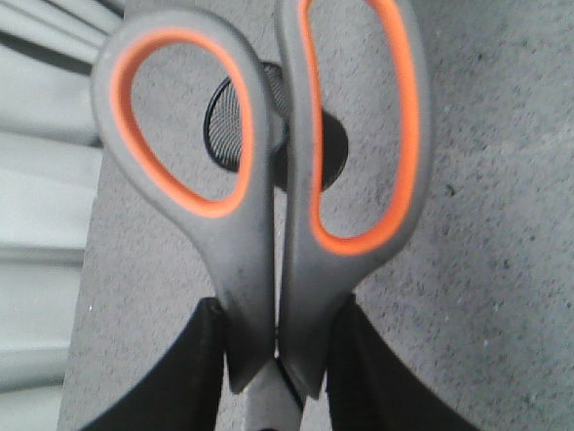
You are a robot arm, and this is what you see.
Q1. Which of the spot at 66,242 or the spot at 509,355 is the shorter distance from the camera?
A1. the spot at 509,355

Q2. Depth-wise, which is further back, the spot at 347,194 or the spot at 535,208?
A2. the spot at 347,194

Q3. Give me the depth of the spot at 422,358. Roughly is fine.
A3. 35 centimetres

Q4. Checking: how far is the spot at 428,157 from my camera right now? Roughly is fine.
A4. 10 centimetres

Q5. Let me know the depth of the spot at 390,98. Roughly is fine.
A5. 41 centimetres

